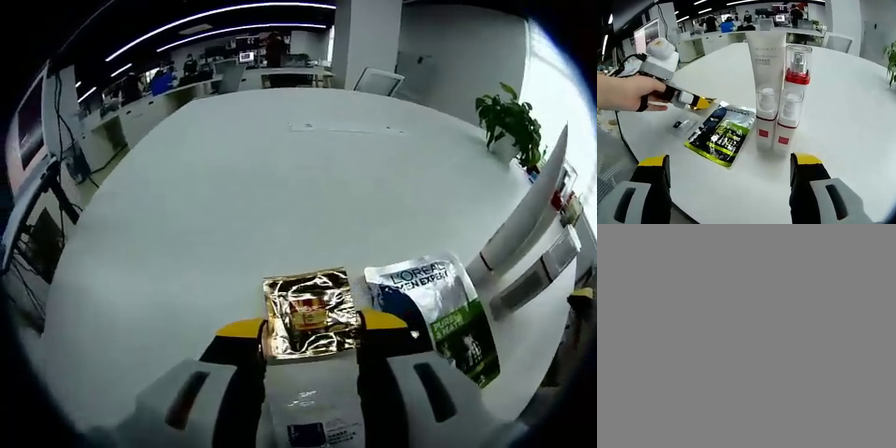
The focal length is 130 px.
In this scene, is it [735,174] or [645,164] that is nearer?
[645,164]

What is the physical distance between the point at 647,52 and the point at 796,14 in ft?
14.117

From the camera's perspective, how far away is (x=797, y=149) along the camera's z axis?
21.9cm

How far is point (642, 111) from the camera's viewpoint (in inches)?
7.73

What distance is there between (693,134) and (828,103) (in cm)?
36.0

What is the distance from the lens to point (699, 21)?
4201mm

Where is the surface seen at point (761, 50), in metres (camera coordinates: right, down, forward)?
(0.024, -0.091, 0.170)

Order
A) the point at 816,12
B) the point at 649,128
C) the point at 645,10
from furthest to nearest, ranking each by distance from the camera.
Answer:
the point at 816,12, the point at 645,10, the point at 649,128

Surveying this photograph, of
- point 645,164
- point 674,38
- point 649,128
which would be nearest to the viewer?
point 645,164

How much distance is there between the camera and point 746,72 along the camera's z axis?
0.501 metres

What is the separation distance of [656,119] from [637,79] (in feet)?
0.663

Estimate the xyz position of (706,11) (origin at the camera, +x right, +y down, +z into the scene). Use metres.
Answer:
(-1.585, -4.368, 3.994)

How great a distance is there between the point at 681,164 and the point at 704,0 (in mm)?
5816

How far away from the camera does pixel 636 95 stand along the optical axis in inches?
6.29

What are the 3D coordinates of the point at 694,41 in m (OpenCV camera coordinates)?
(-1.481, -2.091, 3.074)

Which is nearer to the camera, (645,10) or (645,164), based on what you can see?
(645,164)

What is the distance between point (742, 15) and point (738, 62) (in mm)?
5314

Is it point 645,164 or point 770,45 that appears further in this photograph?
point 770,45

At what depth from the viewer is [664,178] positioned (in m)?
0.070

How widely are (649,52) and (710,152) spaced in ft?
0.748

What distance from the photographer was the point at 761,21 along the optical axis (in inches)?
107.70

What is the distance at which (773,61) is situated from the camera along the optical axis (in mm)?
175

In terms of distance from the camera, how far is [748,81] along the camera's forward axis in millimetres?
442
